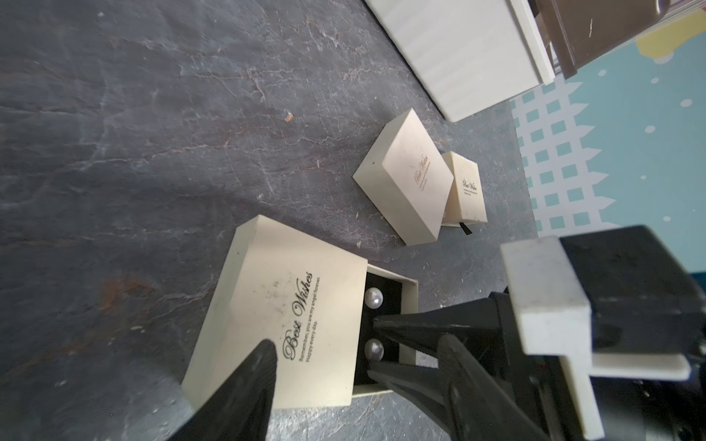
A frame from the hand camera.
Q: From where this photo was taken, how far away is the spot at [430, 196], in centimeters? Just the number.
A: 24.1
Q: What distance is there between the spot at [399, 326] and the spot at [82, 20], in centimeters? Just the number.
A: 23.4
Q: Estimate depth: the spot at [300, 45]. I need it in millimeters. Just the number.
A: 212
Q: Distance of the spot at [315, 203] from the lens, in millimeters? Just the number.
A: 191
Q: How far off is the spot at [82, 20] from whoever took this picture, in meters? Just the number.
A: 0.120
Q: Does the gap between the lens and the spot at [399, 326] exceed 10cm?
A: yes
